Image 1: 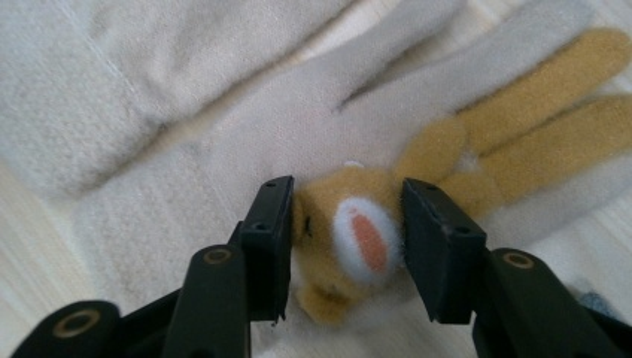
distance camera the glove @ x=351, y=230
9.3 cm
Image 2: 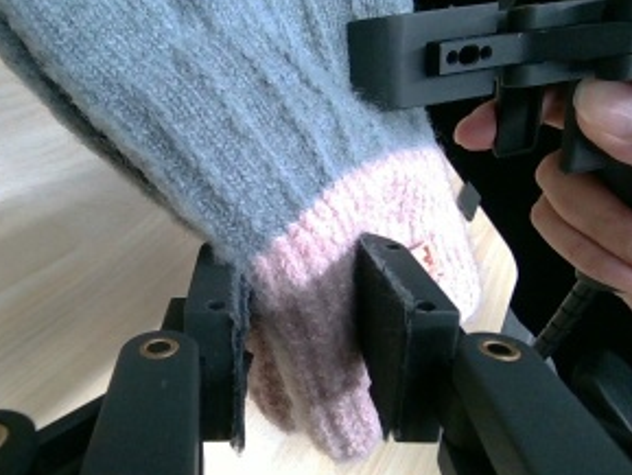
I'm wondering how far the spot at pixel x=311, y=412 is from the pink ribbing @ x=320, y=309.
2.2 cm
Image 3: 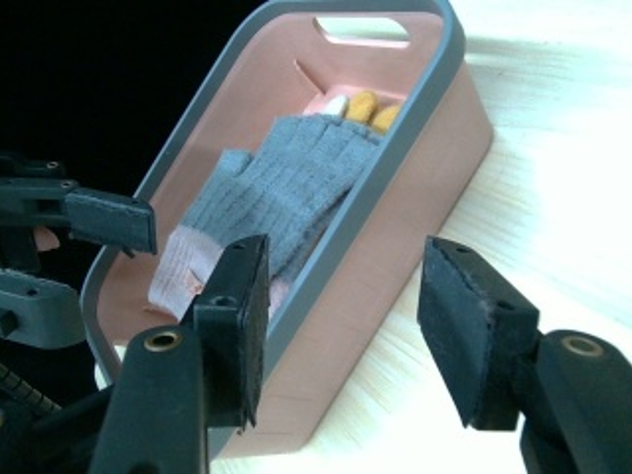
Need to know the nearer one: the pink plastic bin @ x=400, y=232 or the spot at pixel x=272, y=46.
the pink plastic bin @ x=400, y=232
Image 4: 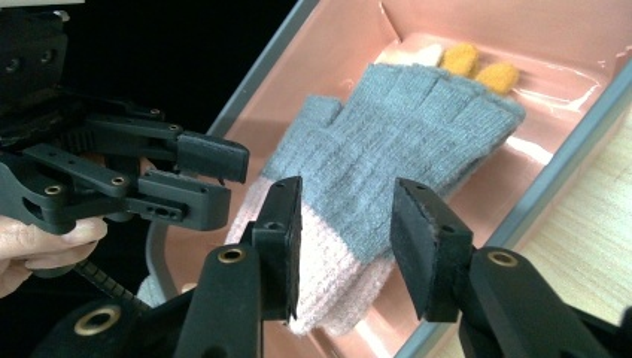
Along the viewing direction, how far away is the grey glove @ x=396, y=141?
17.0 cm
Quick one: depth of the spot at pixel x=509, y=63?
19.2 cm
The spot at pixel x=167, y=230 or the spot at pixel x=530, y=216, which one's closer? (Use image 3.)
the spot at pixel x=530, y=216
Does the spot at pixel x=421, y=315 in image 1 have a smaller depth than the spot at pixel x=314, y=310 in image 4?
yes
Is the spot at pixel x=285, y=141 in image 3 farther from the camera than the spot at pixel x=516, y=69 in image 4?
yes
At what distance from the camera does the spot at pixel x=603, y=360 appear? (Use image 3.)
6.4 cm
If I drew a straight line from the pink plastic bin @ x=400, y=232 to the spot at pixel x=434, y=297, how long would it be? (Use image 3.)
13.2 cm
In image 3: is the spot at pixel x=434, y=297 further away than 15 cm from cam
no
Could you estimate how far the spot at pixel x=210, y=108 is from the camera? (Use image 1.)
13.0 cm
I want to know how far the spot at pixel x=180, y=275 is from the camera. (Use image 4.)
23.5 cm
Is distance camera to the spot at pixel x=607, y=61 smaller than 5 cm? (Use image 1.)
no
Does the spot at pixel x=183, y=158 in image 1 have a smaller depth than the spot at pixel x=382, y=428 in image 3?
yes
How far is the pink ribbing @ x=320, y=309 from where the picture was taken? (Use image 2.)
9.1 cm
